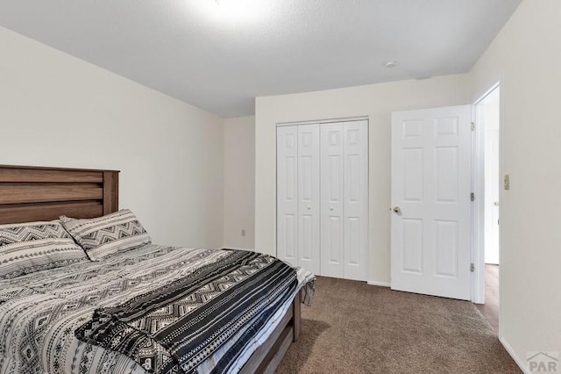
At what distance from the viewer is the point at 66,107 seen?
8.59 ft

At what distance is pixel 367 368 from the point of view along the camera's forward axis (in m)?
1.83

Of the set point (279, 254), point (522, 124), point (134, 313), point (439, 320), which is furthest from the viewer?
point (279, 254)

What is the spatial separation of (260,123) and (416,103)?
6.52ft

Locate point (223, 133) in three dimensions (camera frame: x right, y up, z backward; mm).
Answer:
(-1045, 965, -5105)

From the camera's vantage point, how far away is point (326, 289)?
3.23 metres

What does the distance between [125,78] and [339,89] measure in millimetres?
2542

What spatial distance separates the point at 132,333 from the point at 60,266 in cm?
135

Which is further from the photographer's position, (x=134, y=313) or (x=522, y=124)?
(x=522, y=124)

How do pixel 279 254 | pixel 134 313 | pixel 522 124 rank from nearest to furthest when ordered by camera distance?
pixel 134 313 < pixel 522 124 < pixel 279 254

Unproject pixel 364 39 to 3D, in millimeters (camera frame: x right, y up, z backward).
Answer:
(705, 1237, -2363)

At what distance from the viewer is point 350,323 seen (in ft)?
7.95

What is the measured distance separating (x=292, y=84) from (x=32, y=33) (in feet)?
8.00

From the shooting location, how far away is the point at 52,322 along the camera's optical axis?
3.98ft

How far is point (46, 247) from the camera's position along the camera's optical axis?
6.45 feet

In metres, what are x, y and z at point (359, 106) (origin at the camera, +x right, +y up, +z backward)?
(0.98, 1.00, -3.48)

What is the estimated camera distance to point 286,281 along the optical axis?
1916 millimetres

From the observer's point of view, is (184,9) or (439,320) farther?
(439,320)

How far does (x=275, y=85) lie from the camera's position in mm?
3469

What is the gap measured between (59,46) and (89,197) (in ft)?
4.51

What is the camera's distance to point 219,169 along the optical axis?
4988 millimetres

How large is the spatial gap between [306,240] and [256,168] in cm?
122

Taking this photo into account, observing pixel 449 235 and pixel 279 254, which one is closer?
pixel 449 235
